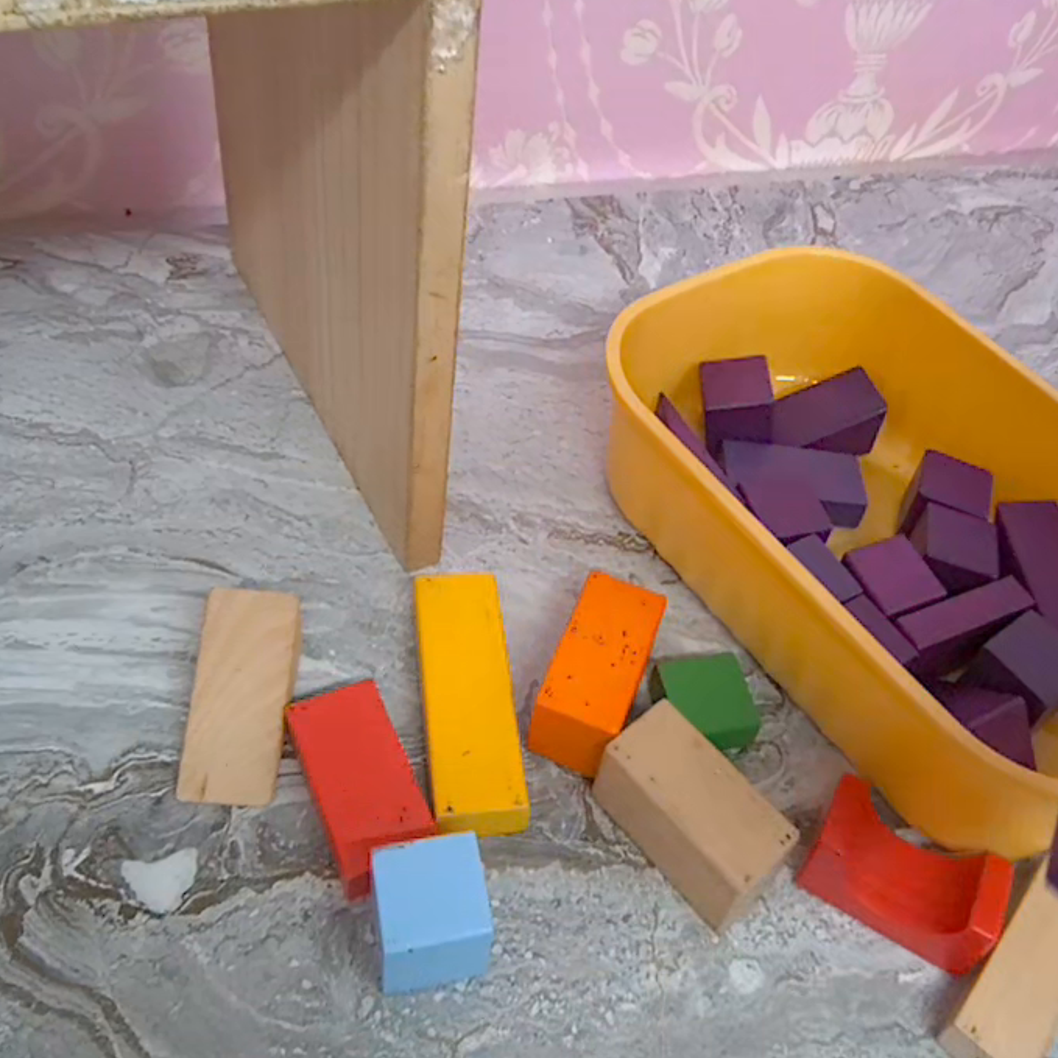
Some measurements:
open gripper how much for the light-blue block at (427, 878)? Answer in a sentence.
It measures about 3.0 cm.
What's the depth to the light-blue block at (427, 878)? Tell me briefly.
About 29.4 cm.
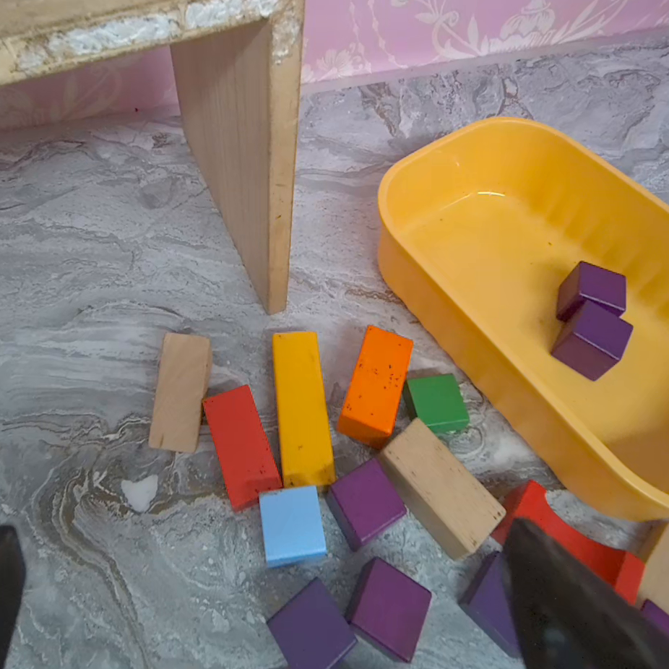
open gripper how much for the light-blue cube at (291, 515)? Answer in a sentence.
It measures about 3.0 cm.
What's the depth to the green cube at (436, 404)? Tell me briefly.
About 29.2 cm.
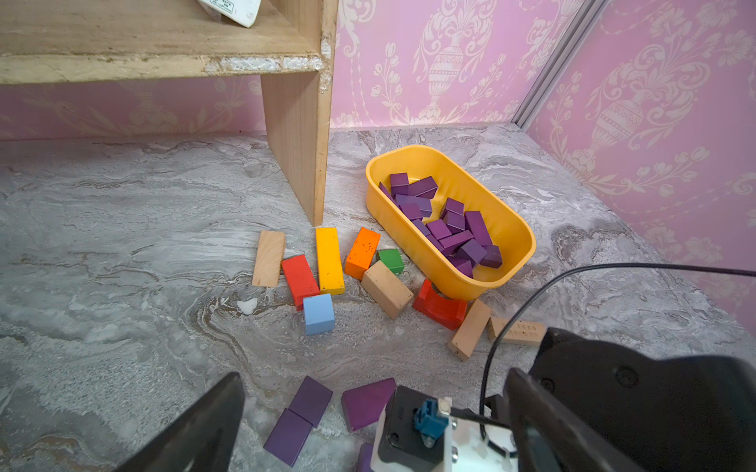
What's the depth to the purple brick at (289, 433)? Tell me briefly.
About 22.8 cm.
